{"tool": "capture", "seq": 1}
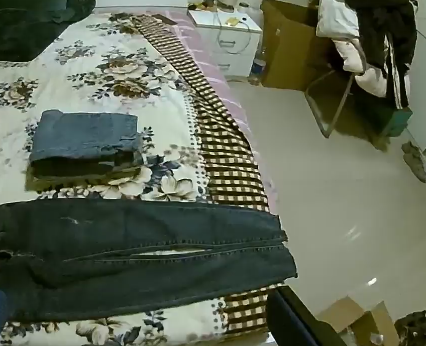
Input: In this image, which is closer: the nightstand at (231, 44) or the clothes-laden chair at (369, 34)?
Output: clothes-laden chair
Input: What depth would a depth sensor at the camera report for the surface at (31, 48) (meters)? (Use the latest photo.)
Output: 1.19
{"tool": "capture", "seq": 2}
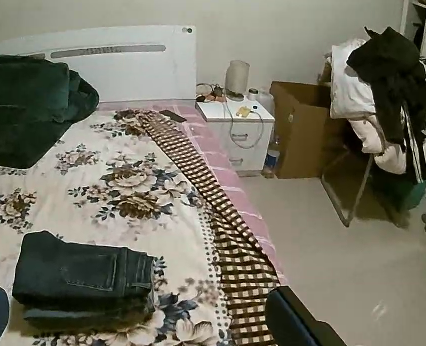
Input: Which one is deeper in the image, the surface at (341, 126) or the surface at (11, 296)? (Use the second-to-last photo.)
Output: surface at (341, 126)
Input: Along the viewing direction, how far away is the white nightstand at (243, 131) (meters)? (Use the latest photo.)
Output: 1.92
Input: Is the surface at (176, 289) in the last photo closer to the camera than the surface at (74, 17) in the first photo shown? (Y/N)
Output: Y
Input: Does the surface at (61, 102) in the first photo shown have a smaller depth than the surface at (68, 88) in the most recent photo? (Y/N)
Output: Y
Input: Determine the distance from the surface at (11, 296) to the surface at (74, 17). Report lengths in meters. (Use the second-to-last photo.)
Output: 1.56
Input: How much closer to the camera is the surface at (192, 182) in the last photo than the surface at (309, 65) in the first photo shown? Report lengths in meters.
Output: 0.98
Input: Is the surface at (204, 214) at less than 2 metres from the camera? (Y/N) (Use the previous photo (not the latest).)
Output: Y
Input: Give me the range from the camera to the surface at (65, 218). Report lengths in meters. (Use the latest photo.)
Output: 0.95
